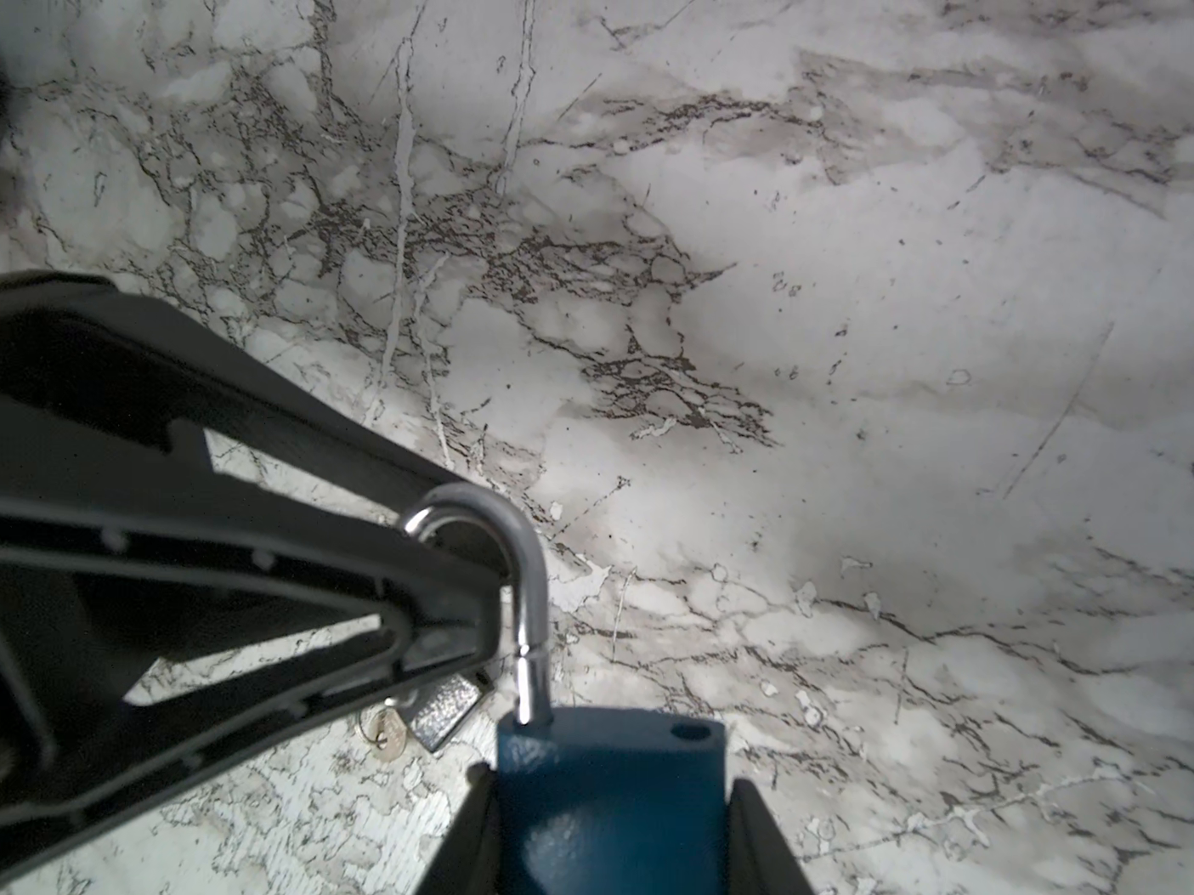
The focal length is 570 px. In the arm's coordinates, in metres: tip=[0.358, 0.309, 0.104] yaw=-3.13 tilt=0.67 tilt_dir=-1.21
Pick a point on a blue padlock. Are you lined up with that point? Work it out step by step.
Blue padlock: pixel (609, 856)
Going straight down, the gripper lands at: (618, 813)
Gap right in the picture ≈ 0.002 m
Gap up in the picture ≈ -0.002 m
Picture right, in the arm's axes = (cos(yaw), sin(yaw)) = (cos(-3.13), sin(-3.13)) = (-1.000, -0.012)
Picture up, in the arm's axes = (-sin(yaw), cos(yaw)) = (0.012, -1.000)
Move = gap right × picture right + gap up × picture up = 0.002 × (-1.000, -0.012) + (-0.002) × (0.012, -1.000) = (-0.002, 0.002) m
Target = tip + move = (0.358, 0.309) + (-0.002, 0.002) = (0.356, 0.311) m
Distance to move = √((-0.002)² + 0.002²) = 0.003 m
Lined up (within 0.02 m)? 0.003 < 0.02, so yes
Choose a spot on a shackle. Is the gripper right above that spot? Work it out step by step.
Shackle: pixel (529, 574)
Going straight down, the gripper lands at: (618, 813)
Gap right in the picture ≈ -0.012 m
Gap up in the picture ≈ 0.036 m
Picture right, in the arm's axes = (cos(yaw), sin(yaw)) = (cos(-3.13), sin(-3.13)) = (-1.000, -0.012)
Picture up, in the arm's axes = (-sin(yaw), cos(yaw)) = (0.012, -1.000)
Move = gap right × picture right + gap up × picture up = -0.012 × (-1.000, -0.012) + 0.036 × (0.012, -1.000) = (0.012, -0.036) m
Target = tip + move = (0.358, 0.309) + (0.012, -0.036) = (0.370, 0.273) m
Distance to move = √(0.012² + (-0.036)²) = 0.038 m
Lined up (within 0.02 m)? 0.038 ≥ 0.02, so no
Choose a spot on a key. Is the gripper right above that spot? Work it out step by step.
Key: pixel (388, 733)
Going straight down, the gripper lands at: (618, 813)
Gap right in the picture ≈ -0.108 m
Gap up in the picture ≈ -0.014 m (measured parallel to the ground, though from here the point appears above the landing spot)
Picture right, in the arm's axes = (cos(yaw), sin(yaw)) = (cos(-3.13), sin(-3.13)) = (-1.000, -0.012)
Picture up, in the arm's axes = (-sin(yaw), cos(yaw)) = (0.012, -1.000)
Move = gap right × picture right + gap up × picture up = -0.108 × (-1.000, -0.012) + (-0.014) × (0.012, -1.000) = (0.108, 0.015) m
Target = tip + move = (0.358, 0.309) + (0.108, 0.015) = (0.466, 0.324) m
Distance to move = √(0.108² + 0.015²) = 0.109 m
Lined up (within 0.02 m)? 0.109 ≥ 0.02, so no
